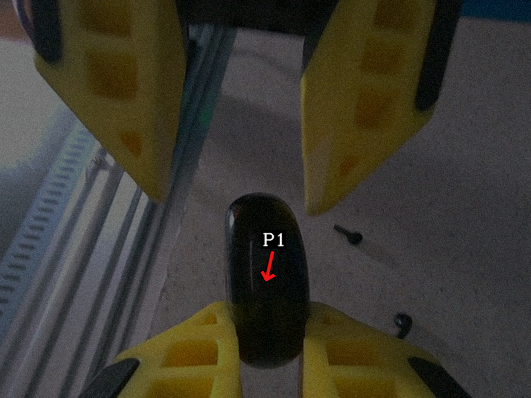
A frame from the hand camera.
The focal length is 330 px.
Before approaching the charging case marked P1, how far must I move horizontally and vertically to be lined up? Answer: 1 mm left, then 22 mm up
